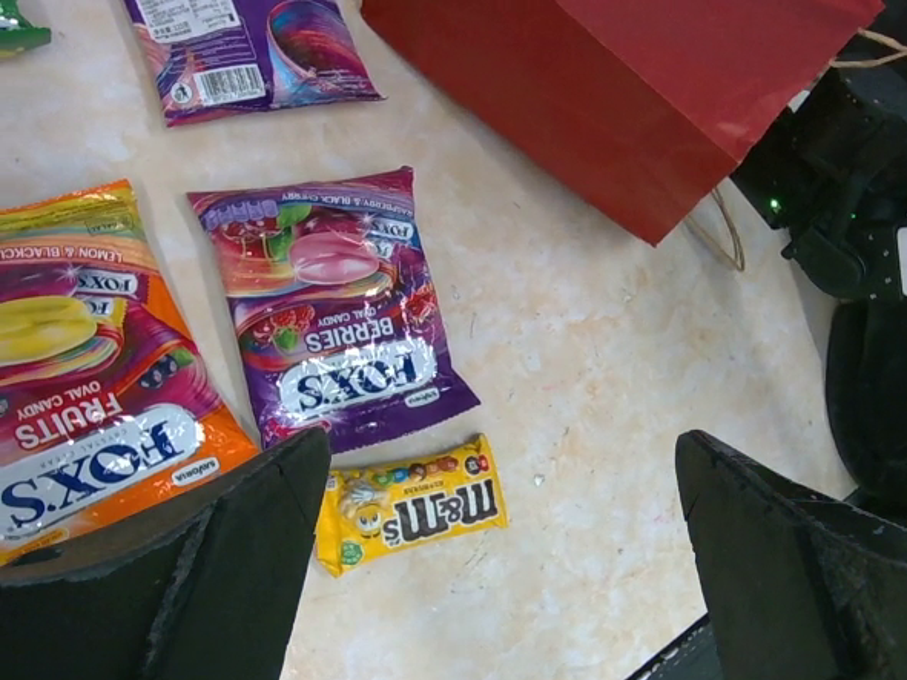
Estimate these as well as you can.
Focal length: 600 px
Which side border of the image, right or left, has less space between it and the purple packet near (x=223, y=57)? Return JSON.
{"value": "left"}
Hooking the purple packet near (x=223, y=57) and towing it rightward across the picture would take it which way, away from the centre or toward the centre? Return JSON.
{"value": "toward the centre"}
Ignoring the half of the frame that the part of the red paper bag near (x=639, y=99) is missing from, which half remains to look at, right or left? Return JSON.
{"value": "right"}
